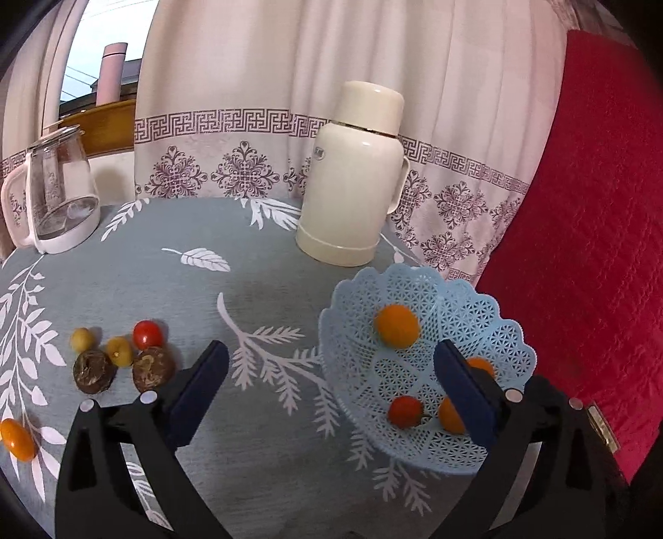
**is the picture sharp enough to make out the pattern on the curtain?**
yes, the image is clear enough to see the curtain's pattern.

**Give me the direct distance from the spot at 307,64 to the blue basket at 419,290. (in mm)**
Roughly 475mm.

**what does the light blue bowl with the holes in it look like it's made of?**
it looks like it's made of plastic.

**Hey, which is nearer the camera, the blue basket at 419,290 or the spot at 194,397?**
The spot at 194,397.

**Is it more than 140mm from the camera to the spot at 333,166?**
Yes.

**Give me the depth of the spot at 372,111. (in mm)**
Roughly 260mm.

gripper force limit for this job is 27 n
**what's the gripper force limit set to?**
the gripper force limit is 27 n.

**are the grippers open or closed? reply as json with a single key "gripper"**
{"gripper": "open"}

